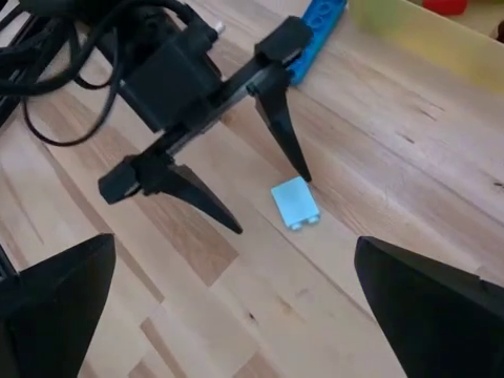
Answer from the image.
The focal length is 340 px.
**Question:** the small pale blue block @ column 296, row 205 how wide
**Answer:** 3.2 centimeters

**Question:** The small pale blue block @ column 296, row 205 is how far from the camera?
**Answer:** 31.2 centimeters

